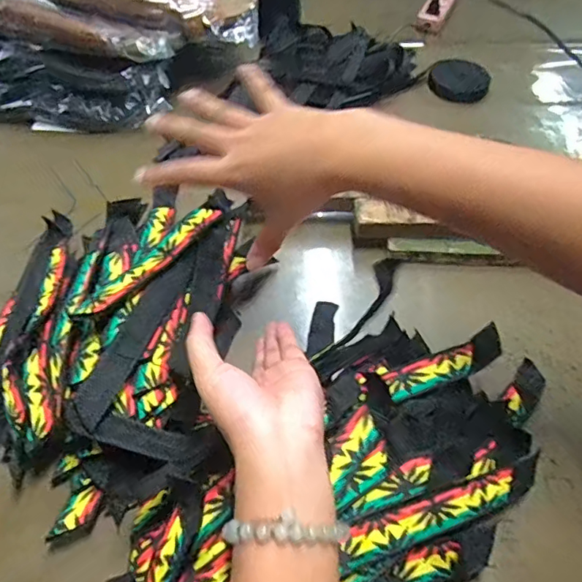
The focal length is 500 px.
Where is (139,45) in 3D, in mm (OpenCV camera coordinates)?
(-184, -297, 611)

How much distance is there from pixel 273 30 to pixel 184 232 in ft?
1.66

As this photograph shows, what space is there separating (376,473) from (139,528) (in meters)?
0.17

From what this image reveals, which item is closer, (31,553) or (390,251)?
(31,553)

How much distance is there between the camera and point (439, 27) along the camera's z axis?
883 millimetres

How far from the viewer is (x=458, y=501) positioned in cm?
35.0

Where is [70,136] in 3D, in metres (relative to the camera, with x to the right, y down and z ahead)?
(-0.292, -0.205, 0.668)

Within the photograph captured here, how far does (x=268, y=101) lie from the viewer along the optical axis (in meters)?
0.37

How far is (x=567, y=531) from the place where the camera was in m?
0.37

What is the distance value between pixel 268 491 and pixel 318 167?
0.19 meters

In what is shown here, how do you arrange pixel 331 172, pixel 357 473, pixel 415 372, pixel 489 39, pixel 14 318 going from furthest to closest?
1. pixel 489 39
2. pixel 14 318
3. pixel 415 372
4. pixel 357 473
5. pixel 331 172

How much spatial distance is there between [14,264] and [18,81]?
28.5cm

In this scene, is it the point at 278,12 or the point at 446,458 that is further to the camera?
the point at 278,12

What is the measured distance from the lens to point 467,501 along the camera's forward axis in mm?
352

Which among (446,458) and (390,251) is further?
(390,251)

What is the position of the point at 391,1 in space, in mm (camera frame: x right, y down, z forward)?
(215, -620, 1080)

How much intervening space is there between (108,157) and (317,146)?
0.41m

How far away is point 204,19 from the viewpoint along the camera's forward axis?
2.202 ft

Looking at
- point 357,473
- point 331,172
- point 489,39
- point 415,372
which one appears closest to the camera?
point 331,172

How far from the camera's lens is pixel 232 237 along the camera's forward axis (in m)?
0.50

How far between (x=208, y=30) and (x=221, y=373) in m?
0.55

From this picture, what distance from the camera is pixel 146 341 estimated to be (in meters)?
0.41

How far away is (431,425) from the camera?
361mm
